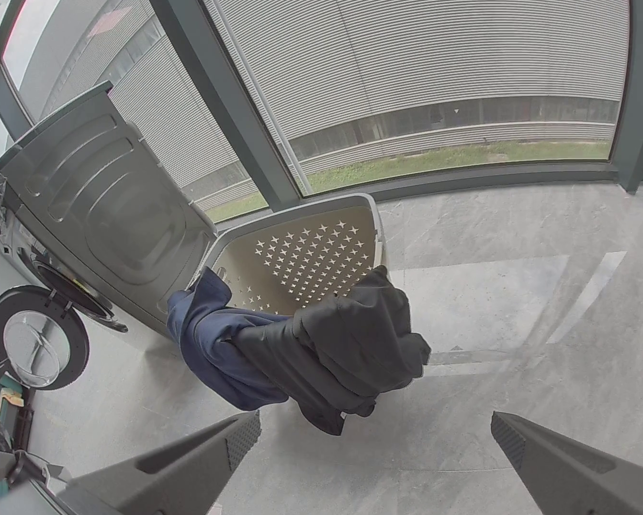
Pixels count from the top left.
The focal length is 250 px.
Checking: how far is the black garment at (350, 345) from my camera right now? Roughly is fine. 30 cm.
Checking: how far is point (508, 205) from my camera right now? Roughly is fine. 74 cm.
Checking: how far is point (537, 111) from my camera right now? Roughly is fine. 65 cm.
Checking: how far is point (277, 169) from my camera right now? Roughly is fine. 105 cm.
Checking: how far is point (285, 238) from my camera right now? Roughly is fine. 57 cm.
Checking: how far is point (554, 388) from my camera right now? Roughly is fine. 34 cm.
